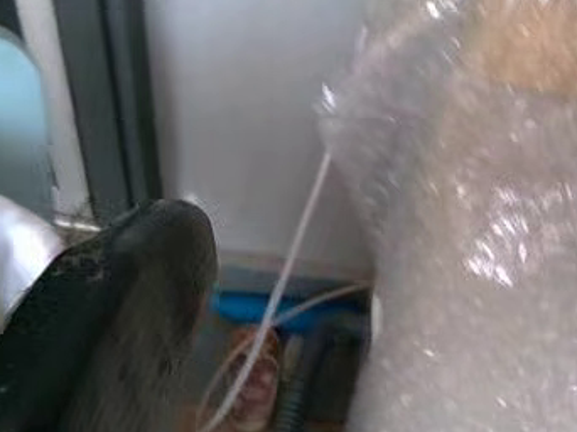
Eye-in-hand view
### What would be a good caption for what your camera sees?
A shiny, clear-wrapped bundle stands by a pale wall, with a white cord hanging down beside it.

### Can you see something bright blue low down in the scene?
Yes, there is a bright blue item near the bottom, behind the pale cord.

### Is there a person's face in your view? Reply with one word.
No

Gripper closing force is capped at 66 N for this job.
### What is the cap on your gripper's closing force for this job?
The closing force is capped at 66 N.

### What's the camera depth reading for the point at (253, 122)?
~88 centimeters

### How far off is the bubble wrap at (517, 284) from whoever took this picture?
~22 centimeters

